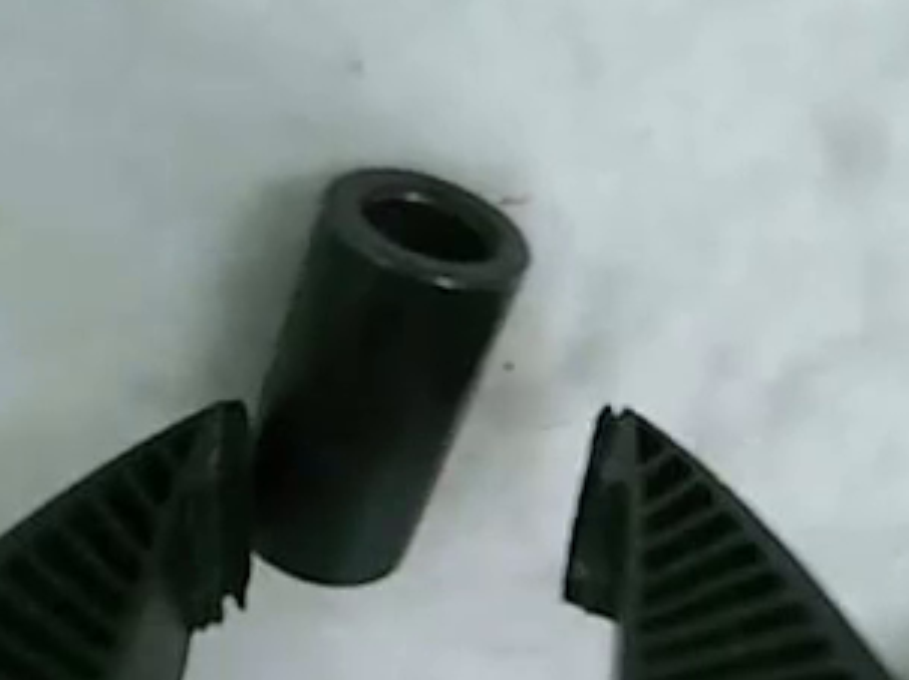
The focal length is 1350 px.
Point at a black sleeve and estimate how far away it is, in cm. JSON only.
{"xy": [383, 368], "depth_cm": 12.4}
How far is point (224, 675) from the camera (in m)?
0.158
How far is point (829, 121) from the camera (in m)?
0.130
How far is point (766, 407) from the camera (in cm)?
14.4
